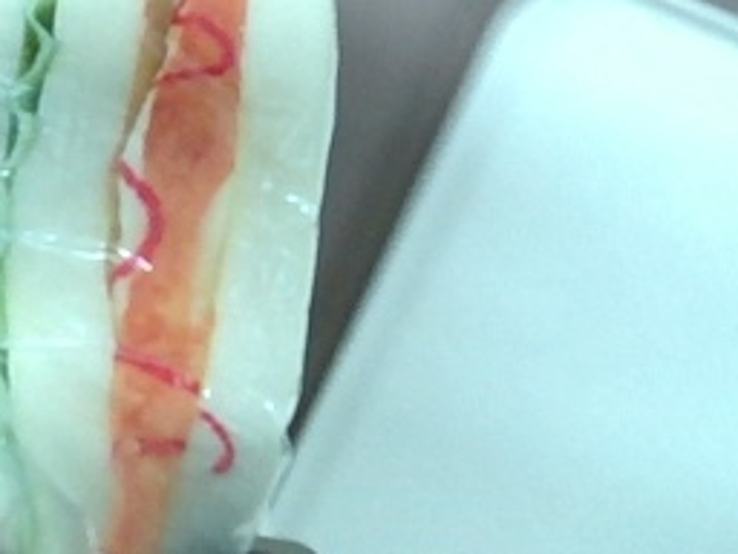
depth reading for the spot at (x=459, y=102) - 37.6cm
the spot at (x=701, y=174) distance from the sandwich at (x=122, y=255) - 30.5cm
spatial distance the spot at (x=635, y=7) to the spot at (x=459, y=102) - 6.3cm
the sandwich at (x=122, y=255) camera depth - 12.6cm
